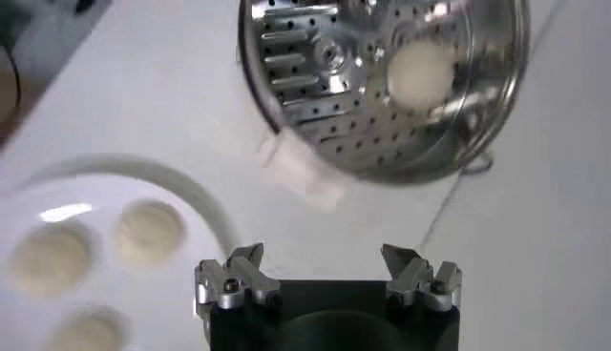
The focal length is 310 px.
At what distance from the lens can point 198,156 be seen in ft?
1.454

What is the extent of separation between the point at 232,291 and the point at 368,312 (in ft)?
0.206

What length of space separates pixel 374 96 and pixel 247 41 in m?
0.151

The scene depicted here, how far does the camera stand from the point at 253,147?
1.520 feet

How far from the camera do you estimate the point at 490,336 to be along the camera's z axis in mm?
535

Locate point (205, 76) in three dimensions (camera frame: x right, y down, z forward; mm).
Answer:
(-147, -142, 442)

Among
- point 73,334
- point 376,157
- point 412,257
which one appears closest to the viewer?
point 412,257

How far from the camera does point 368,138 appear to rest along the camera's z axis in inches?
14.17

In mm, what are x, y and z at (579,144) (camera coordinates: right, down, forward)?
(477, -57, 546)

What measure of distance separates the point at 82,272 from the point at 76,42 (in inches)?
11.71

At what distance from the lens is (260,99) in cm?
33.1

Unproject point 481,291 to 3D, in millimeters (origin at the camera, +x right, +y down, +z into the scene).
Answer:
(296, 196, 532)

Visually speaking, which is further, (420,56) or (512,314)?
(512,314)

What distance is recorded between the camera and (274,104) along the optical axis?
0.316 m

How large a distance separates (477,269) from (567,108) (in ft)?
1.046

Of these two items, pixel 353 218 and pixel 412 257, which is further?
pixel 353 218

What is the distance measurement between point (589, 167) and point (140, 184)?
2.416 ft

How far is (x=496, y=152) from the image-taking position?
0.530 m

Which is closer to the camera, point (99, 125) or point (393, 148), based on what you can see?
point (393, 148)

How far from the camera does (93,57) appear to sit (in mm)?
404

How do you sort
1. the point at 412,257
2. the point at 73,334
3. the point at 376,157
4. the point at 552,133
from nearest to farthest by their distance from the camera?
the point at 412,257 → the point at 376,157 → the point at 73,334 → the point at 552,133

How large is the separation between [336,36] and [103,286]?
0.433 metres

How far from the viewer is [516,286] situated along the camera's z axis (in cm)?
54.5
